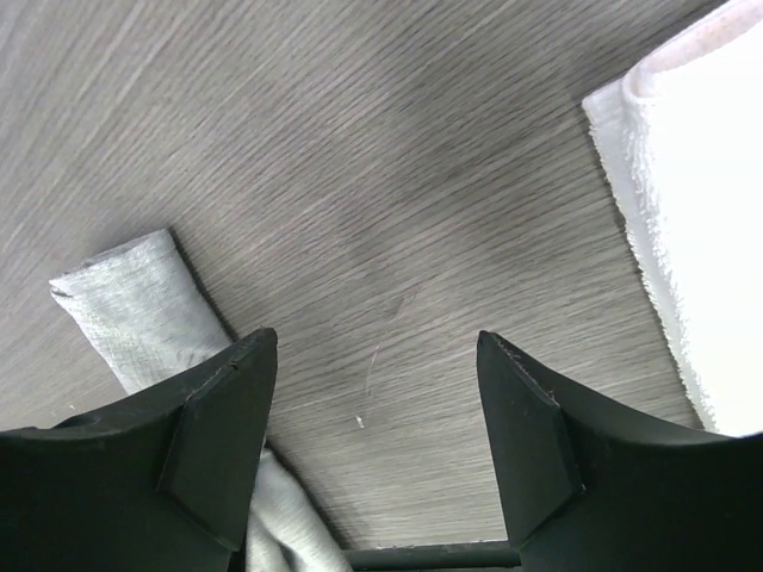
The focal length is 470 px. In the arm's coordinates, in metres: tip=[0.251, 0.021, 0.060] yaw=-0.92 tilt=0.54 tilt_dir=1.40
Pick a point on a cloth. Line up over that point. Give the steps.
Cloth: at (676, 128)
Going straight down, the gripper lands at: (422, 276)
Error right in the picture ≈ 0.069 m
Error up in the picture ≈ 0.069 m
Picture right, in the arm's axes = (cos(yaw), sin(yaw)) = (cos(-0.92), sin(-0.92)) = (0.606, -0.796)
Picture up, in the arm's axes = (-sin(yaw), cos(yaw)) = (0.796, 0.606)
Move = error right * picture right + error up * picture up = 0.069 * (0.606, -0.796) + 0.069 * (0.796, 0.606) = (0.097, -0.013) m
New position = tip + move = (0.251, 0.021) + (0.097, -0.013) = (0.348, 0.008) m
Distance to move = sqrt(0.097^2 + (-0.013)^2) = 0.098 m
Already lined up (within 0.02 m)? 0.098 >= 0.02, so no
